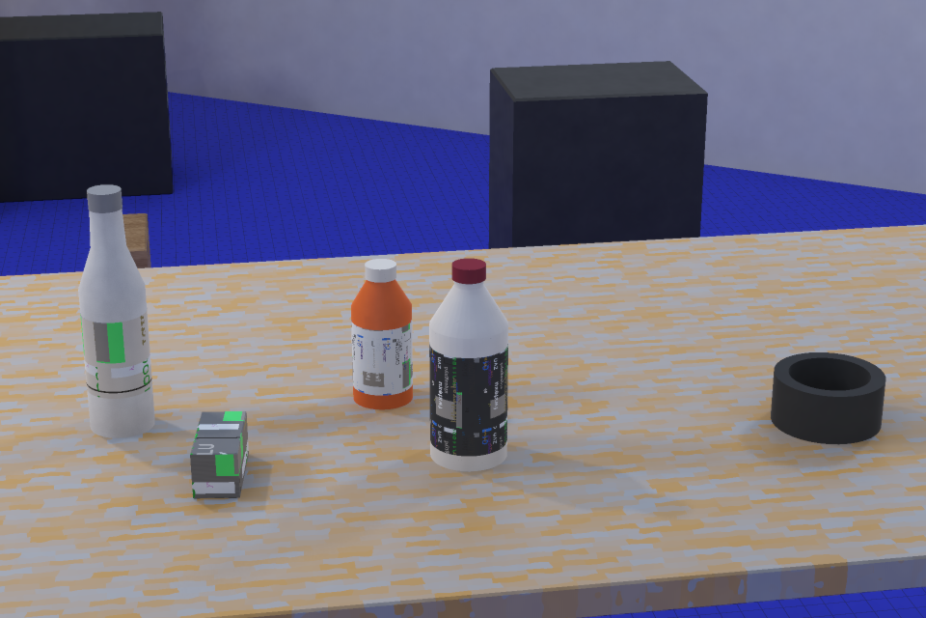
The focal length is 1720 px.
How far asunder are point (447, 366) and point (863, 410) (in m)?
0.39

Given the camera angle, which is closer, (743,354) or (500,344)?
(500,344)

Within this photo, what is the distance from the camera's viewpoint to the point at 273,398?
5.482 feet

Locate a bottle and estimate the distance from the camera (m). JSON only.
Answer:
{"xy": [469, 374], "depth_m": 1.491}

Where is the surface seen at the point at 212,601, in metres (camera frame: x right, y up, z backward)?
(-0.193, -0.225, -1.324)

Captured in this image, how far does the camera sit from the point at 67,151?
4.30 metres

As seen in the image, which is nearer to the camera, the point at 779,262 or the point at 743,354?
the point at 743,354

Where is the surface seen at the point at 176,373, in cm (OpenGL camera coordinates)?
(-28.9, -6.5, -172.7)

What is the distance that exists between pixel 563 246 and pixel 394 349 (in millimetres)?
502

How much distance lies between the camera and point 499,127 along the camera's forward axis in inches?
112.93

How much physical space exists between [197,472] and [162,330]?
39.2cm

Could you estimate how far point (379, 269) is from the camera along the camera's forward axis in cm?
160.9

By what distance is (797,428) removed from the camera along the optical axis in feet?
5.20

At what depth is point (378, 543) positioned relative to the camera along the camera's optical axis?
1.41 m

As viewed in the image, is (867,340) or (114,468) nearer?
(114,468)

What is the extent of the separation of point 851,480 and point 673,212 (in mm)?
1367

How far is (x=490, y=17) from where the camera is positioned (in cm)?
477.4

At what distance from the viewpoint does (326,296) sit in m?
1.92
